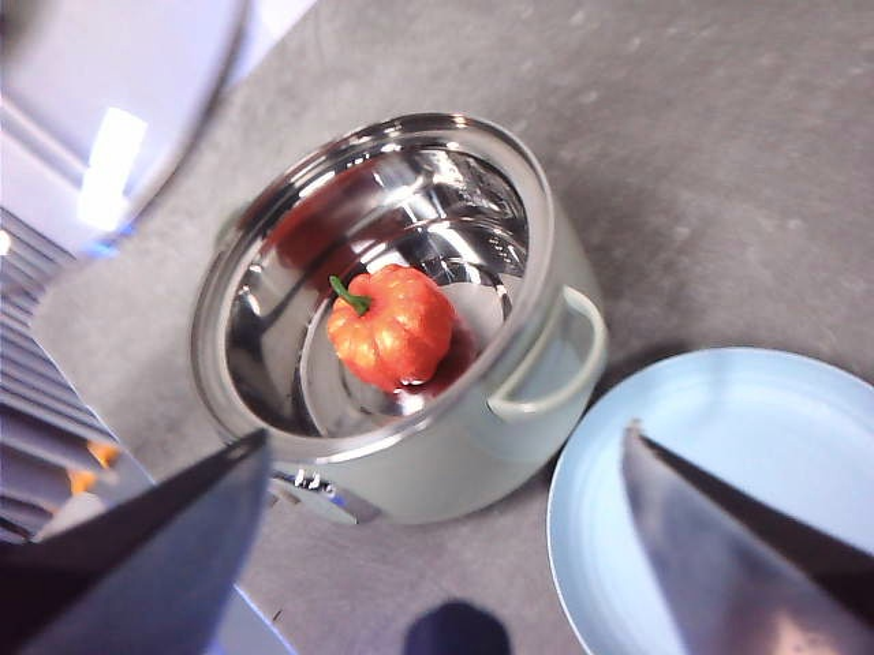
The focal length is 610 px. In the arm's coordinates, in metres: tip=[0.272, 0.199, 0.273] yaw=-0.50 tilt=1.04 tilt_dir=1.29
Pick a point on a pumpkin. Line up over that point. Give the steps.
Pumpkin: at (391, 325)
Where the gripper would land: (610, 639)
Error right in the image: about -0.091 m
Error up in the image: about 0.156 m
Image right, in the arm's axes = (cos(yaw), sin(yaw)) = (cos(-0.50), sin(-0.50)) = (0.878, -0.479)
Image up, in the arm's axes = (-sin(yaw), cos(yaw)) = (0.479, 0.878)
Move = error right * image right + error up * image up = -0.091 * (0.878, -0.479) + 0.156 * (0.479, 0.878) = (-0.005, 0.181) m
Target = tip + move = (0.272, 0.199) + (-0.005, 0.181) = (0.267, 0.380) m
Length of the move = sqrt((-0.005)^2 + 0.181^2) = 0.181 m
Lined up before moving (within 0.02 m)? 0.181 >= 0.02, so no
